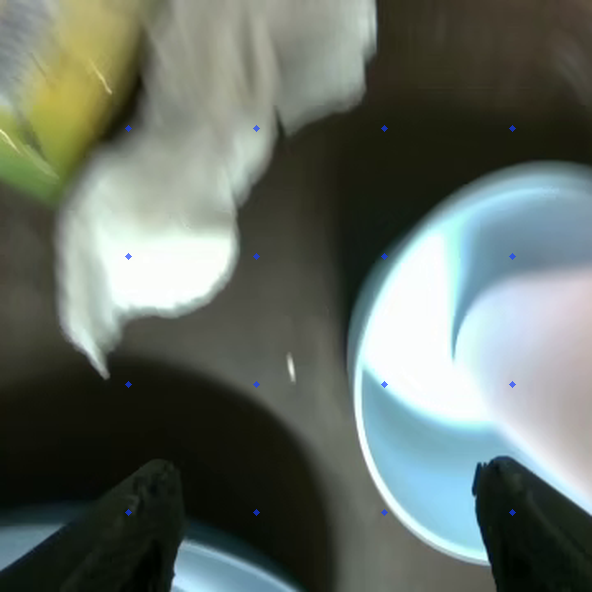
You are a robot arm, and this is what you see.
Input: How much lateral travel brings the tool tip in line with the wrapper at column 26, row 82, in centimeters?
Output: 7.6 centimetres left, roughly.
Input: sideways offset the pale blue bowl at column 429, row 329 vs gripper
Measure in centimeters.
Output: Close to 3.8 centimetres right.
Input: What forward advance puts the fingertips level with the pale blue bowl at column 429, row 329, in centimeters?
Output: That'd be 9.9 centimetres.
